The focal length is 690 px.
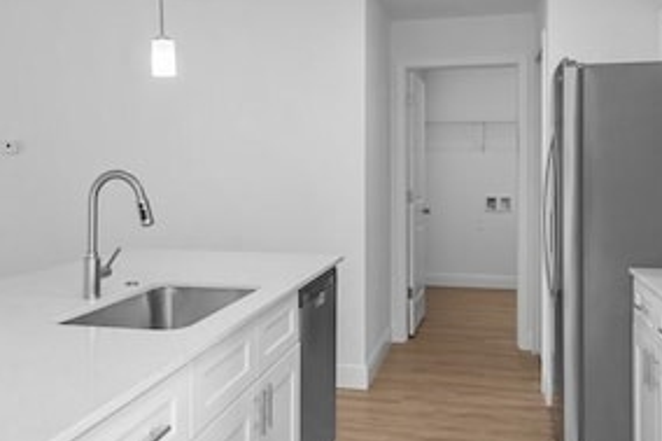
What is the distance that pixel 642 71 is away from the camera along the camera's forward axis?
2.87 m

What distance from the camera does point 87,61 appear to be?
4.64 metres

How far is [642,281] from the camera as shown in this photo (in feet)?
8.82

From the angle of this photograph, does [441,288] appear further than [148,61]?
Yes

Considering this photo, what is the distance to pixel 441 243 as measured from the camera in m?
8.16

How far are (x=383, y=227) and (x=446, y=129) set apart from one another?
3409 mm

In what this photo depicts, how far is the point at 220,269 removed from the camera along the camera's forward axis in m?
2.81

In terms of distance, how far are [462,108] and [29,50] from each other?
4799mm

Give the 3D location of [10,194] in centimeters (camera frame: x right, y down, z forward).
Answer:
(-226, -19, 482)

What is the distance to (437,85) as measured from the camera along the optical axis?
7981mm

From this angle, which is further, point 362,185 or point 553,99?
point 362,185

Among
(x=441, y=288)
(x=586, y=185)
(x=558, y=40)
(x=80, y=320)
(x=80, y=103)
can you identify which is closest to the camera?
(x=80, y=320)

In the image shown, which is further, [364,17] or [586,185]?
[364,17]

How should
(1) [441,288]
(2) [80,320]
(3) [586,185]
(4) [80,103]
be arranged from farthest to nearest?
(1) [441,288]
(4) [80,103]
(3) [586,185]
(2) [80,320]

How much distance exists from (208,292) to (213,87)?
2302mm

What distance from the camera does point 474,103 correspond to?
786 cm

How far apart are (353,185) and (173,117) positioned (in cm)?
129

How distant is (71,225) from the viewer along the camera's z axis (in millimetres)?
4711

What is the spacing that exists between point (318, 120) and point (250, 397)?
2558mm

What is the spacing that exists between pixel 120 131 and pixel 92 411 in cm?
372

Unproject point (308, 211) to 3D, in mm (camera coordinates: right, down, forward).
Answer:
(-145, -66, 4378)

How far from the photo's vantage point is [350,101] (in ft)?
14.0

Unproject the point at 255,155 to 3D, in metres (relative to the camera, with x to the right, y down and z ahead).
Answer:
(-0.49, -0.43, 4.44)
